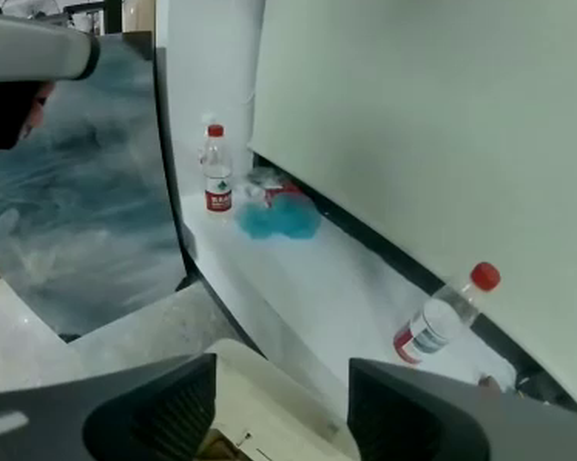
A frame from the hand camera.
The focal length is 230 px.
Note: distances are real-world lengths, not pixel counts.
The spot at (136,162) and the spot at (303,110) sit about 408 millimetres from each other.
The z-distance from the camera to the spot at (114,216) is 518 millimetres.
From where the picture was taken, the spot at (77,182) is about 410 millimetres away.
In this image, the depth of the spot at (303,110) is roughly 479 millimetres.
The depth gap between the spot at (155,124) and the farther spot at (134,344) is 161 millimetres.
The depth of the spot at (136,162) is 492 millimetres.
